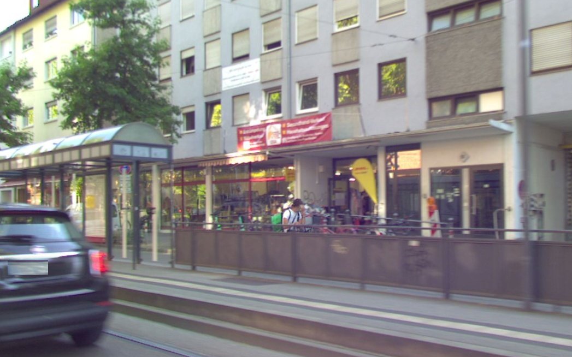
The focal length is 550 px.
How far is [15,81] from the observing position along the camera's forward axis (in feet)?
115

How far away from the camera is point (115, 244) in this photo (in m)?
5.29

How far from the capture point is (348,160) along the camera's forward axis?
887 inches

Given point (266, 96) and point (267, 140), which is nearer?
point (267, 140)

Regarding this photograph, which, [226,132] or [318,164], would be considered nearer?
[318,164]

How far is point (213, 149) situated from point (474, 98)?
12697 millimetres

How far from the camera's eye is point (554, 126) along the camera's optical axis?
17386mm

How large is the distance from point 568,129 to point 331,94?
836 cm

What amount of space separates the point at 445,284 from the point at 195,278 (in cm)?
463

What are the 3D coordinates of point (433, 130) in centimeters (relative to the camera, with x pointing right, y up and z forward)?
(474, 151, 1734)

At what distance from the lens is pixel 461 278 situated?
7028 millimetres

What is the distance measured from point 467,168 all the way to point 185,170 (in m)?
14.9

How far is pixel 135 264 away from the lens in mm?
5236

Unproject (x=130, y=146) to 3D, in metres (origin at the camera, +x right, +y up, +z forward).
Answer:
(-3.10, 0.61, 11.14)

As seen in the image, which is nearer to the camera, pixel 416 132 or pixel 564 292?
pixel 564 292

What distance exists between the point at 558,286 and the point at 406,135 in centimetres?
1047

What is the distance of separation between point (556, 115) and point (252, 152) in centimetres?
1107

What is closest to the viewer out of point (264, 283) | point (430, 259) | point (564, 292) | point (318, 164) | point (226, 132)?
point (564, 292)

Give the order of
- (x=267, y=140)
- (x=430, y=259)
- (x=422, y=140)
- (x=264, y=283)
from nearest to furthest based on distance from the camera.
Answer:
(x=430, y=259) < (x=264, y=283) < (x=422, y=140) < (x=267, y=140)

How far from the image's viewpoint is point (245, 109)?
24.2 meters

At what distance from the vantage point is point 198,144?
26.4 metres

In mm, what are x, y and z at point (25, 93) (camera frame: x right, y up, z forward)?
(-19001, 6047, 41304)

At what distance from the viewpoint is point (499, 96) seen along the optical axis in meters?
16.1
